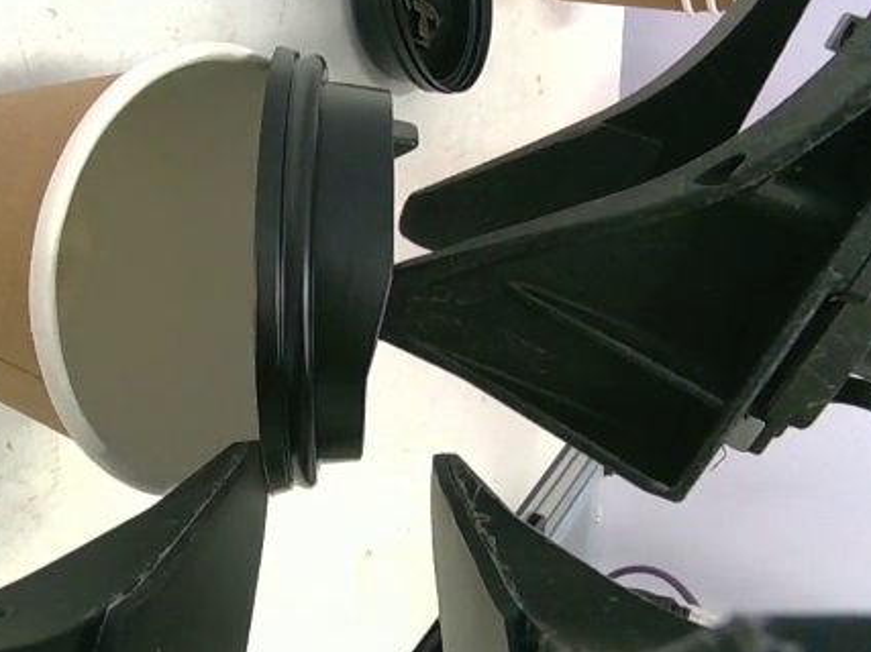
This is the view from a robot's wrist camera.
The true width of the black lid at 329,135 is 2.2 centimetres.
In real life, the black lid at 329,135 is about 7.4 centimetres long.
A straight line from the kraft cup at 47,241 to the black lid at 329,135 would be 4.9 centimetres long.
The camera sees the kraft cup at 47,241 at a depth of 12.1 centimetres.
